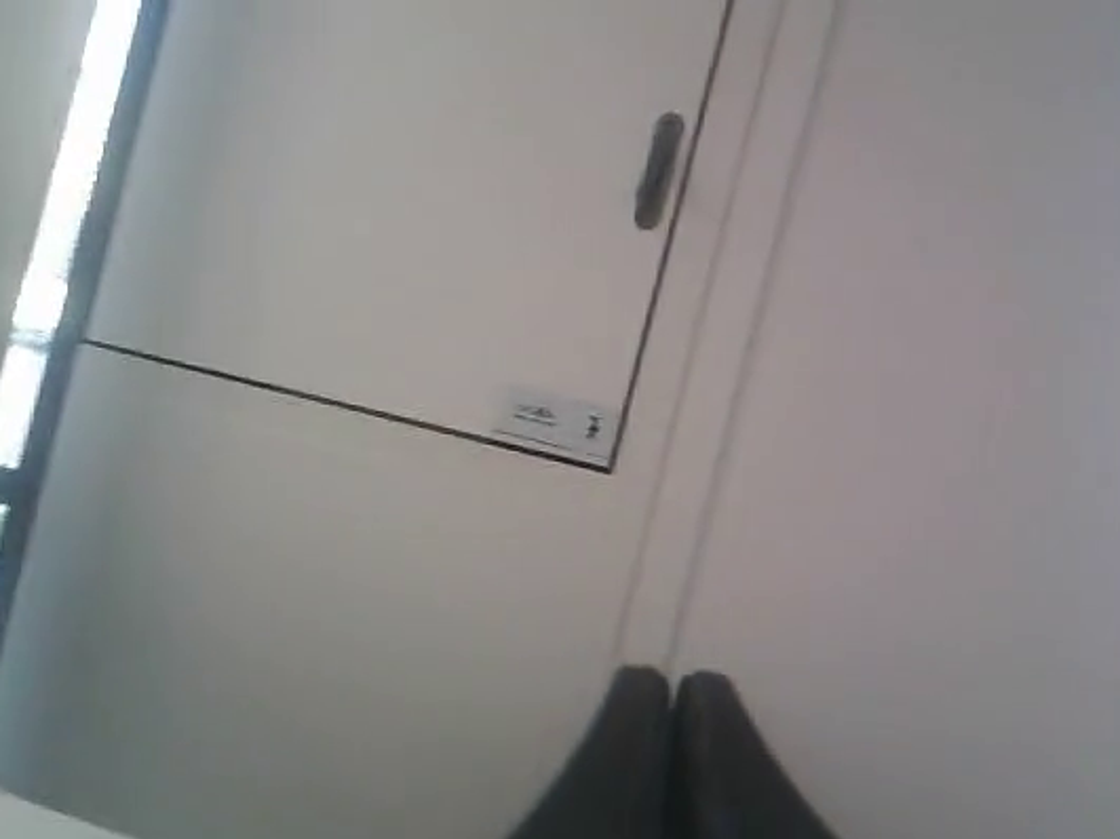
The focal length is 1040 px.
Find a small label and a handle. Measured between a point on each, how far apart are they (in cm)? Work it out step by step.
Small label: at (557, 420), depth ≈ 102.3 cm
Handle: at (659, 171), depth ≈ 97.2 cm
Difference across the image ≈ 25.1 cm
Depth difference = 102.3 - 97.2 = 5.1 cm
Distance = √(difference across the image² + depth difference²) = √(25.1² + 5.1²) = 25.6 cm
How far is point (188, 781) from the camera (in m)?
1.099
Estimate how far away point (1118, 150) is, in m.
0.885
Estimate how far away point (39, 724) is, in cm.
115.7
